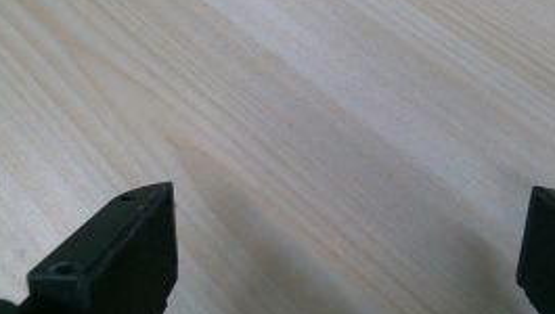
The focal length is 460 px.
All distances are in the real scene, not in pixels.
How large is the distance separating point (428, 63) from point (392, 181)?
3.6 cm

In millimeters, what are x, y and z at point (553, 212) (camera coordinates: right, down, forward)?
(50, 10, 78)

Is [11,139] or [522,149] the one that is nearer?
[522,149]

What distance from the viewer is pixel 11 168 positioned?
0.14 metres

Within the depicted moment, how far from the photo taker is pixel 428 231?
0.11 m

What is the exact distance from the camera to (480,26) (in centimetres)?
12.9

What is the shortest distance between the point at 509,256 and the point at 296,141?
0.206 feet

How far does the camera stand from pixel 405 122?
124 mm

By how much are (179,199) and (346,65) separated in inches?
2.40

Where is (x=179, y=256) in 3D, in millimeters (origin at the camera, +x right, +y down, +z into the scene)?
(-26, 26, 120)

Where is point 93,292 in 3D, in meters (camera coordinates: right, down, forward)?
(-0.025, 0.018, 0.063)

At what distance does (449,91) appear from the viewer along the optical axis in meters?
0.12

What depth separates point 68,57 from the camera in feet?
0.48

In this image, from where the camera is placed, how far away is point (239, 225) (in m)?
0.12

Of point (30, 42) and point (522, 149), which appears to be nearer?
point (522, 149)

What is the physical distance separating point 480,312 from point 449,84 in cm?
6.1

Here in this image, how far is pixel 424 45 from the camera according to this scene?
0.426ft

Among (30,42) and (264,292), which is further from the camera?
(30,42)

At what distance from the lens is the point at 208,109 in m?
0.13
